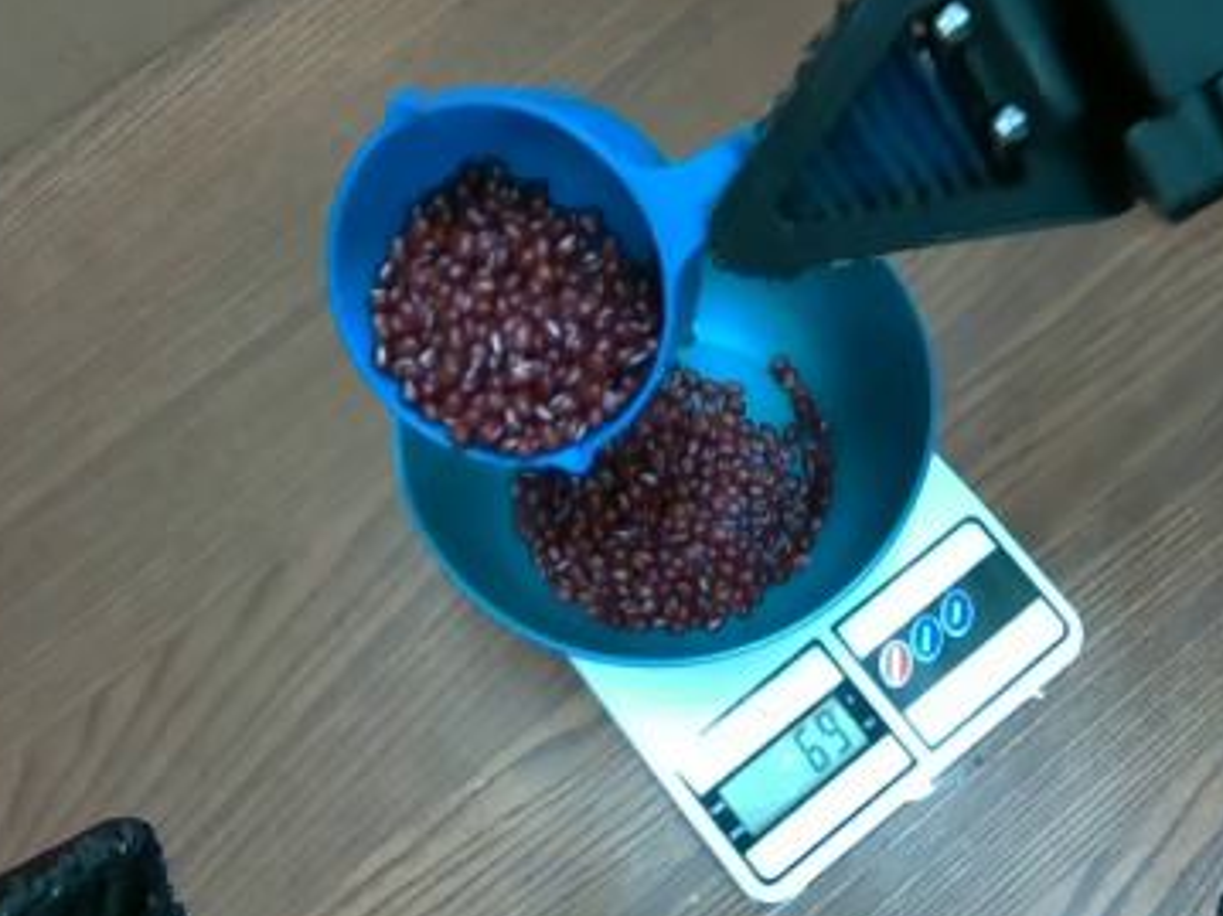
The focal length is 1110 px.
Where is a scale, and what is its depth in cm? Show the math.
Position in the image: (798, 733)
Opposite edges: (669, 792), (1004, 529)
Apparent span = √((1004 - 669)² + (792 - 529)²) = 426 px
Actual span ≈ 15.2 cm
Depth = focal length × actual span / apparent span = 1110 × 15.2 / 426 = 39.6 cm
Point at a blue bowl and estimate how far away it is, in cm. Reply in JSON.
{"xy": [563, 144], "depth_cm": 24.8}
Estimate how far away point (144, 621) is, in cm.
43.4
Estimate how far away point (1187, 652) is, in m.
0.41
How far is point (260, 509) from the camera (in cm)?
44.7
